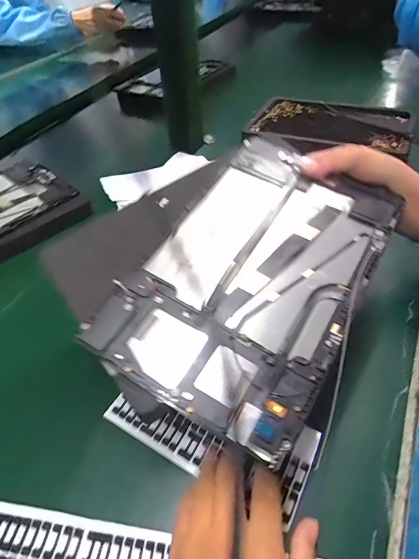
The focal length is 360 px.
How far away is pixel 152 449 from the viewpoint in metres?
0.269

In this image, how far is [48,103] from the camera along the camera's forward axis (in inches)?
46.16

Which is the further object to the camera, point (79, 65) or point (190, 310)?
point (79, 65)

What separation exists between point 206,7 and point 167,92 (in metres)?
2.396

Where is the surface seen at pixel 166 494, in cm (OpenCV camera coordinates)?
(-3.0, 14.9, 24.8)

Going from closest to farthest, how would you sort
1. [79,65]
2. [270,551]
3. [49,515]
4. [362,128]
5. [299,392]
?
1. [270,551]
2. [299,392]
3. [49,515]
4. [362,128]
5. [79,65]

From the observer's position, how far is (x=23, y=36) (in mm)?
1005

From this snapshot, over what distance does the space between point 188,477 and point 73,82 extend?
1240mm

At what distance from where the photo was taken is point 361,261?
0.268 meters

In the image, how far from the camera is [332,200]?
30.1cm

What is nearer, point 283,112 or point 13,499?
point 13,499

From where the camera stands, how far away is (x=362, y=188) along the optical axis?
1.008 feet

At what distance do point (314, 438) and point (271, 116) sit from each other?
0.530 meters

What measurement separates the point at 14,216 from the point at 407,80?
2.843 ft

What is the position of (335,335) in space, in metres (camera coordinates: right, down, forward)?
(0.082, 0.036, 0.235)

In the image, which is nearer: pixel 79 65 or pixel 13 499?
pixel 13 499

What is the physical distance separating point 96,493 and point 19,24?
122.7 centimetres

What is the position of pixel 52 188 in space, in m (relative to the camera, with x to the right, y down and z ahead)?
(-0.218, -0.126, 0.497)

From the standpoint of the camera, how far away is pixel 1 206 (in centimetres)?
48.4

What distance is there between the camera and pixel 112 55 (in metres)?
1.106

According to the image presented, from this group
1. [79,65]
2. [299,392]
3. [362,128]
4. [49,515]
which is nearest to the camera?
[299,392]

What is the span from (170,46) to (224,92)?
418 mm

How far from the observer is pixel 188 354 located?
0.229 m
